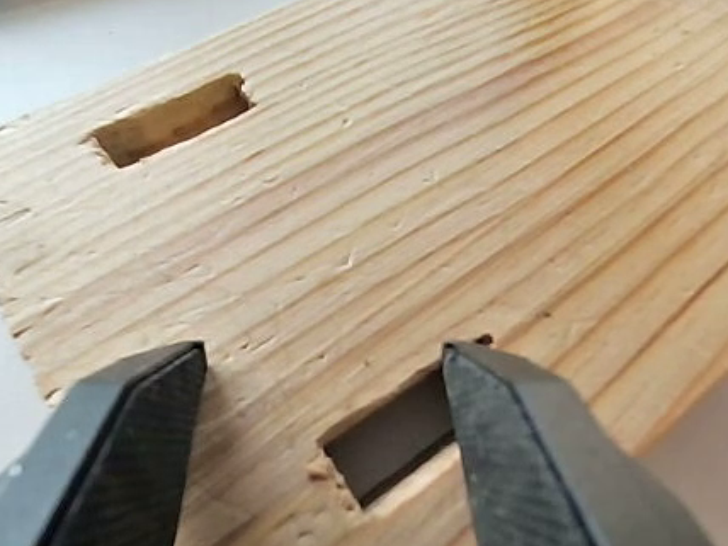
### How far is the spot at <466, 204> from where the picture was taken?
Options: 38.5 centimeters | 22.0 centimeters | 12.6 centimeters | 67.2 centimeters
12.6 centimeters

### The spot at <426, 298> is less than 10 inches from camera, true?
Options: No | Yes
Yes

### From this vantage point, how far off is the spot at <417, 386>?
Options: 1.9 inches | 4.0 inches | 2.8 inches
4.0 inches

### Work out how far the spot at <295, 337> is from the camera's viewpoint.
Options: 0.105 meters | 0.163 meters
0.105 meters

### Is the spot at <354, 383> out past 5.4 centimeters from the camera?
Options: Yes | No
Yes

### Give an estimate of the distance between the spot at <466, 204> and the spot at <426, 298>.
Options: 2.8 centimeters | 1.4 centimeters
2.8 centimeters

